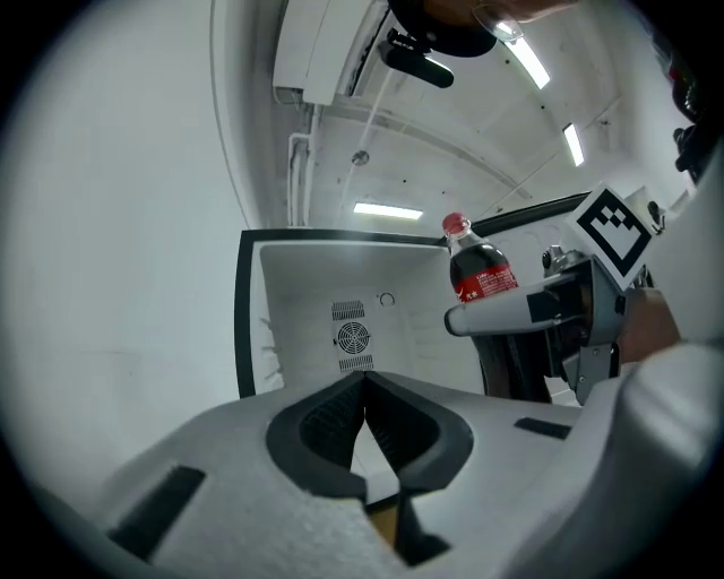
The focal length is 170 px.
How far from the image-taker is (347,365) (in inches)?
16.11

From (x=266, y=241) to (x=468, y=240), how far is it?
0.265 metres

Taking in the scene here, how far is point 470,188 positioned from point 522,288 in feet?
14.363

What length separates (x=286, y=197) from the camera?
104.91 inches

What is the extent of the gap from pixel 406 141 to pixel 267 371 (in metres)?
3.114

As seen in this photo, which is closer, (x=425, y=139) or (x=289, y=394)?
(x=289, y=394)

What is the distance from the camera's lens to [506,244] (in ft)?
0.896

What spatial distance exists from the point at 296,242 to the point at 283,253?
0.108 ft

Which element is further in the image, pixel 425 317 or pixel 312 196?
pixel 312 196

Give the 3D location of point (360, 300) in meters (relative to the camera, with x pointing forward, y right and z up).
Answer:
(0.474, -0.007, -0.029)

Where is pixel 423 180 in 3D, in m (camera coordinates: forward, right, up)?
(2.878, 1.178, 2.136)

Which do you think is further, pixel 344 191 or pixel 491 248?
pixel 344 191

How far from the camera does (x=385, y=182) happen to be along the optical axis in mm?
2874

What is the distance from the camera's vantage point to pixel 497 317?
4.08 inches

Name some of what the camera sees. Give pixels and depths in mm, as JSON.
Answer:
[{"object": "bottle", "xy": [479, 270], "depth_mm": 137}]

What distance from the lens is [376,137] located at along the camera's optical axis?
6.436ft

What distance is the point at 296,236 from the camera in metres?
0.248

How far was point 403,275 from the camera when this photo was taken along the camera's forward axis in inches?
17.93
